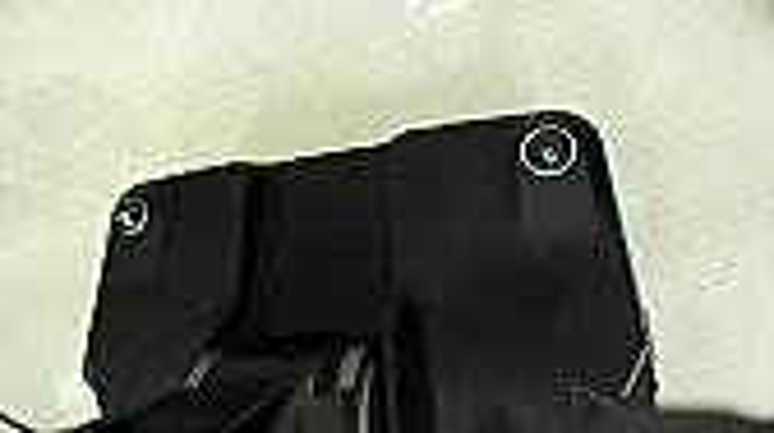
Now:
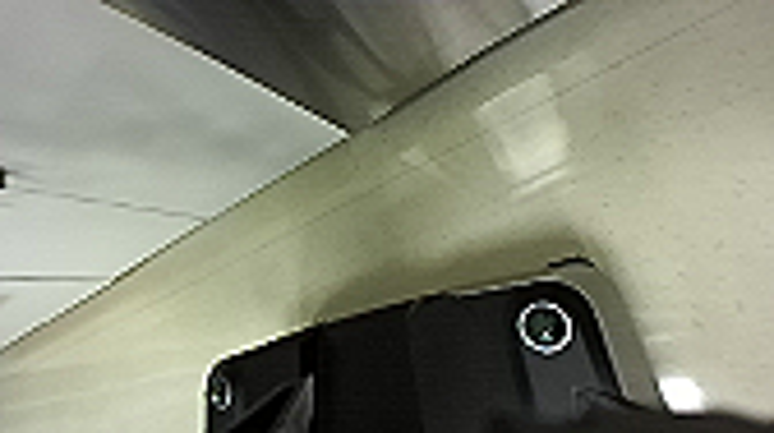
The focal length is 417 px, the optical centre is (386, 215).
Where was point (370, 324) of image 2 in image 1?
[335, 162]
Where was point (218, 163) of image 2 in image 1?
out of view
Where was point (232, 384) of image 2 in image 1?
[149, 207]
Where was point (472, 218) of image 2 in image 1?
[445, 106]
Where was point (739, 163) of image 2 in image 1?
[706, 91]
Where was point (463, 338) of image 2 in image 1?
[453, 163]
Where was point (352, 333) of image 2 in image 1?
[310, 171]
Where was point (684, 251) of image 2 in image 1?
[642, 162]
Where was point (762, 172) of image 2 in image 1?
[723, 102]
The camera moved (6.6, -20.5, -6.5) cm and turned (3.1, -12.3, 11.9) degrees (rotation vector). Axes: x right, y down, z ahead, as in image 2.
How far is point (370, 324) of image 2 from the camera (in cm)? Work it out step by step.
Same point in image 1: (335, 162)
Lens distortion: small
With the camera's turn undone = (335, 162) rotated by (-3.1, 12.3, -11.9) degrees = (417, 187)
Shift in y = 187 - 324 = -137 px
Pixels from centre = 187 - 215 = -28 px
Depth = (focal length · move down - pixels from centre · move ahead) / shift = (417 · (-20.5) - (-28) · (-6.5)) / (-137) = (-8548.5 - 182) / (-137) = -8730.5 / (-137) = 63.7 cm
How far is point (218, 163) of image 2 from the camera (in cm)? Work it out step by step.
Same point in image 1: out of view, so can't triangulate
Estimated depth ≈ 85.5 cm
